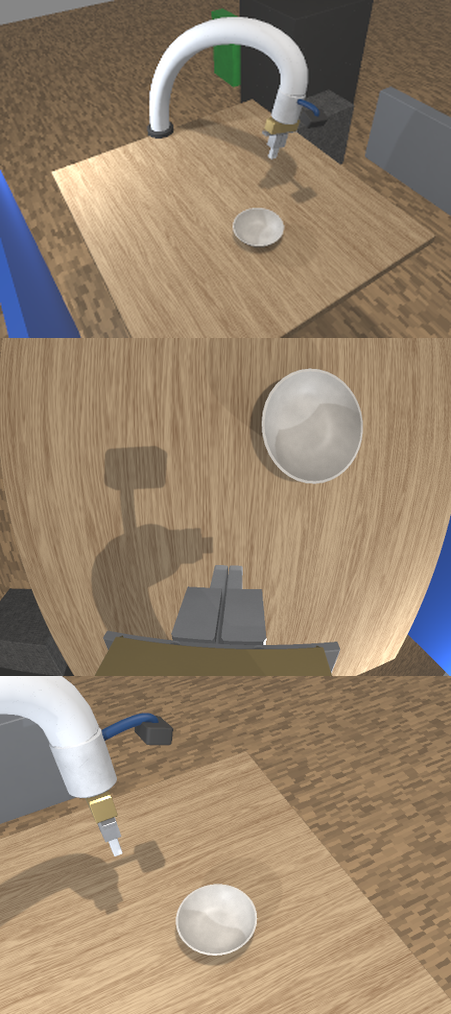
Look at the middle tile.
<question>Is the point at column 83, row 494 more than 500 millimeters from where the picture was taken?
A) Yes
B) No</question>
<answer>B</answer>
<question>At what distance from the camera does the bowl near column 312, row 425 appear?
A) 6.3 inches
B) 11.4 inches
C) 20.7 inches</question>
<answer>B</answer>
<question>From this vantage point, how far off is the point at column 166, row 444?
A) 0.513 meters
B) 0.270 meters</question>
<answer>B</answer>
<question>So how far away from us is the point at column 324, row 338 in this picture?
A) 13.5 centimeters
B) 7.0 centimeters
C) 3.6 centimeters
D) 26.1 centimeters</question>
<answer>D</answer>
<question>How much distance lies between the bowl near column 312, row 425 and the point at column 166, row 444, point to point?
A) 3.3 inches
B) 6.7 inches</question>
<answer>B</answer>
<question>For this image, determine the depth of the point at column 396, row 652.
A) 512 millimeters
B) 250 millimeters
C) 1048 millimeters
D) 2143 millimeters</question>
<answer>A</answer>
